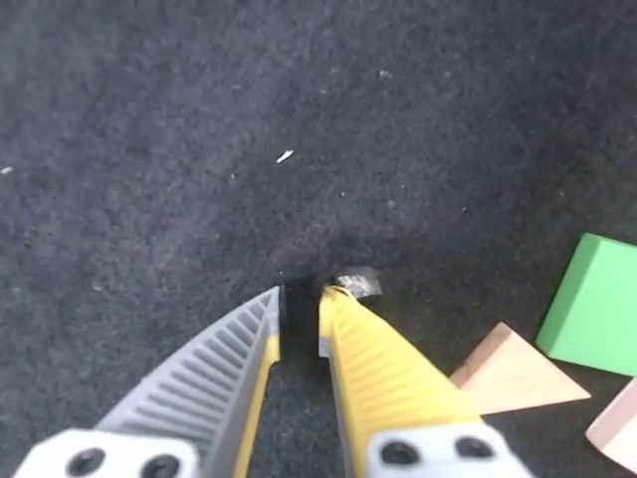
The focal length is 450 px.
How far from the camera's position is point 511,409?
0.432 ft

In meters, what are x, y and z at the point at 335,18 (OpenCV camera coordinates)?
(0.007, -0.050, 0.107)

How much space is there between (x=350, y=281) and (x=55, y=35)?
0.094 m

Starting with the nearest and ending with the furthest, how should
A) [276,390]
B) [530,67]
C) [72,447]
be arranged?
[72,447] → [530,67] → [276,390]

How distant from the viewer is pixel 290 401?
5.26 inches

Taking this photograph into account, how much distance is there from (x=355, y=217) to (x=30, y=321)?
0.093 meters

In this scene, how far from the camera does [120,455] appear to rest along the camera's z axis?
70 mm

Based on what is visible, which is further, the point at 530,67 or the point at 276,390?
the point at 276,390

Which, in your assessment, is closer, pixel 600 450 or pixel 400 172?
pixel 400 172

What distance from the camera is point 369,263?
0.124 metres

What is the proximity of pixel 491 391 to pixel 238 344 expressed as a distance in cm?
7.5

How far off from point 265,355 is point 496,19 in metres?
0.097

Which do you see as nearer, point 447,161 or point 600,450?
point 447,161

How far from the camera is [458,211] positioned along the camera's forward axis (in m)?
0.121

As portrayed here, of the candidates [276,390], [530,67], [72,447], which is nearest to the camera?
[72,447]

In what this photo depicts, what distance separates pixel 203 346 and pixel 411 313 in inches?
2.34

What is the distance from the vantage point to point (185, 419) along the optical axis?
0.082 m

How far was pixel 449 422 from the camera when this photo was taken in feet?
0.267

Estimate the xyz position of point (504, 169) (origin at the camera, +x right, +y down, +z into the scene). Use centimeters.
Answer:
(5.1, -1.7, 11.9)

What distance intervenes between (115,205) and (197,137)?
28 mm

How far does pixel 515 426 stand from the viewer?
0.464 feet

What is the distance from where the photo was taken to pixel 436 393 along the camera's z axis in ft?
0.291

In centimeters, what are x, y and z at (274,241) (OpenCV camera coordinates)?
(-0.9, 0.2, 12.1)
